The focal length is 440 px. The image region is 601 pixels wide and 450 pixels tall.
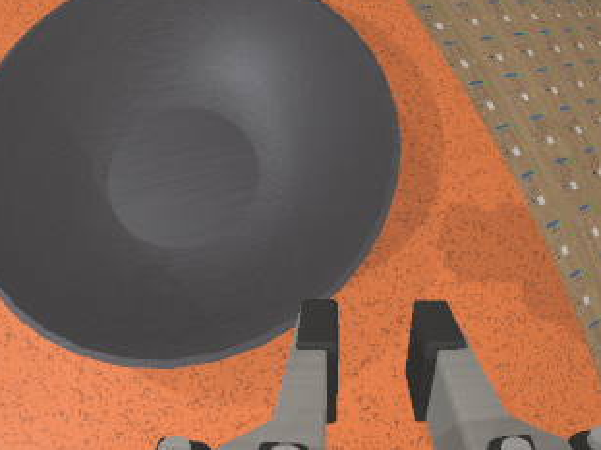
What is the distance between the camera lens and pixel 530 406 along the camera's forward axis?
20.1 centimetres

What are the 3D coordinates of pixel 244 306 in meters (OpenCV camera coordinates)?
(-0.023, 0.032, 0.172)

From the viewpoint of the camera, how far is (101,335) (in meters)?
0.147

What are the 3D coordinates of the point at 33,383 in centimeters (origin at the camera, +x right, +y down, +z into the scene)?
(-13.1, 7.4, 17.5)

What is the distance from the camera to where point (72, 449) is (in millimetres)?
169

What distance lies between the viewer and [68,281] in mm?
167

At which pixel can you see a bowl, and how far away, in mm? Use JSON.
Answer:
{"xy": [178, 165], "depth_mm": 213}

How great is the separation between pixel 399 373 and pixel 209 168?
0.137 meters

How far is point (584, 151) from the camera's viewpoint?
1352 millimetres

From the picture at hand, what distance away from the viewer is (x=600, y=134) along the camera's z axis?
139.5 centimetres

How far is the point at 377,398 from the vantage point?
0.638ft

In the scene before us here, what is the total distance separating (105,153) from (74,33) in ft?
0.212

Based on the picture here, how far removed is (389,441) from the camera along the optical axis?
189 mm

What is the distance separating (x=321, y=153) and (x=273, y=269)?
61 mm
